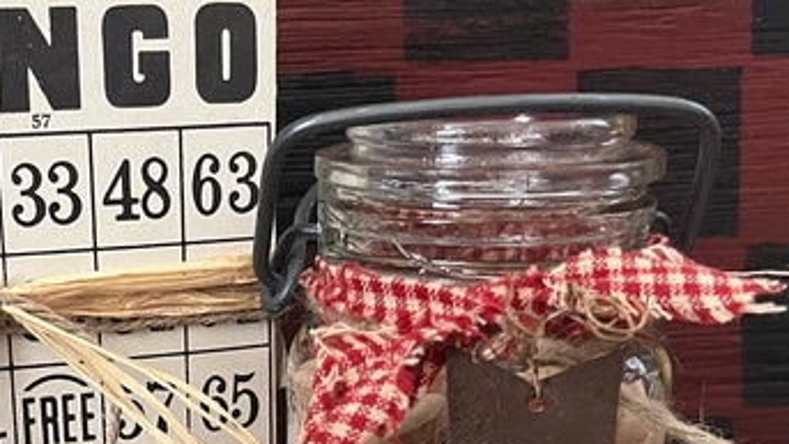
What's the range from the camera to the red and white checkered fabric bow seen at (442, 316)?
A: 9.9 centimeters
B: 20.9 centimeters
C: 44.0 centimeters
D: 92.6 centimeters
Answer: C
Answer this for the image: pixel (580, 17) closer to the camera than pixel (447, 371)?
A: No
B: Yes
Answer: A
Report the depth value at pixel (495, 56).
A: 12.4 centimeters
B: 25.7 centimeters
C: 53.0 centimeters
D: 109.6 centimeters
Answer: C
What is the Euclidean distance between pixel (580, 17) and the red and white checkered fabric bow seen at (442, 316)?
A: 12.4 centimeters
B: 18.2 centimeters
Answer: A
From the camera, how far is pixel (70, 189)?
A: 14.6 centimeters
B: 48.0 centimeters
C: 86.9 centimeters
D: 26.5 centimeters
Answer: B
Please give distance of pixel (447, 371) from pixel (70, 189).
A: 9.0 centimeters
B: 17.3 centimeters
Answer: A
